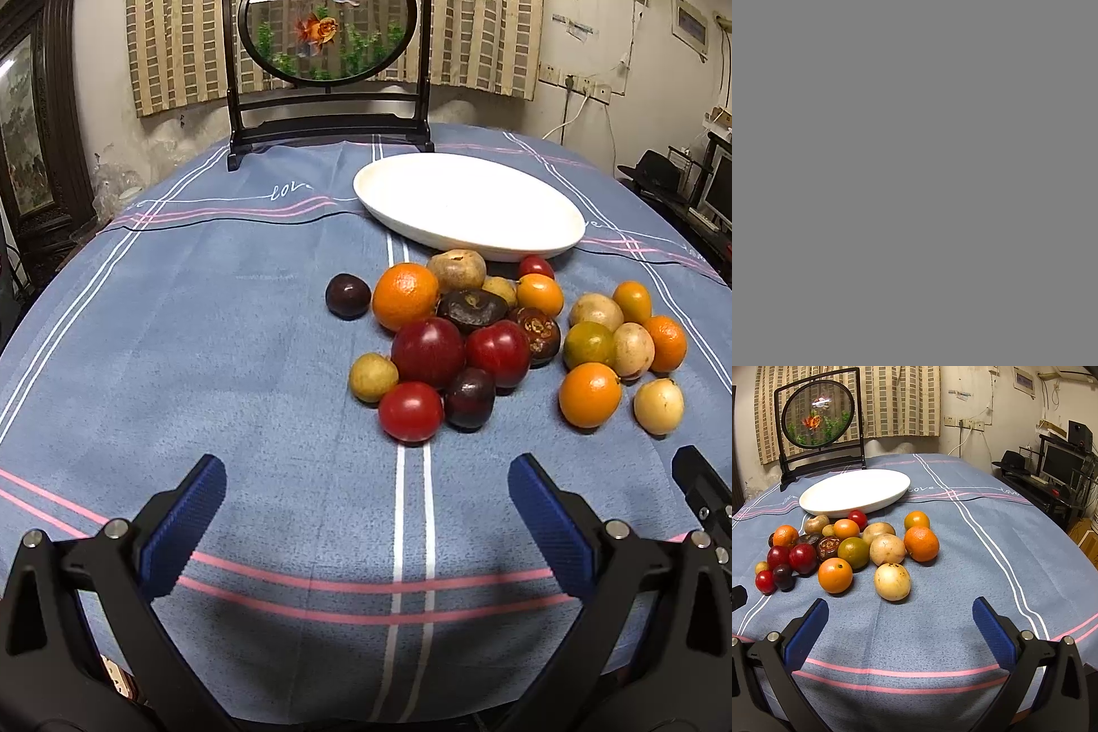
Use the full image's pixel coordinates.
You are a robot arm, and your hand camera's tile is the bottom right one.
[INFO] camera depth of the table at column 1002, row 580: 18.5 centimetres
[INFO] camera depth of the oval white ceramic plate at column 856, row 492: 38.4 centimetres
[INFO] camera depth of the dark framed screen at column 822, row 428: 46.6 centimetres
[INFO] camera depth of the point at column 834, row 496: 37.3 centimetres
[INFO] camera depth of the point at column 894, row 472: 42.1 centimetres
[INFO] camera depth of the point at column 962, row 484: 42.3 centimetres
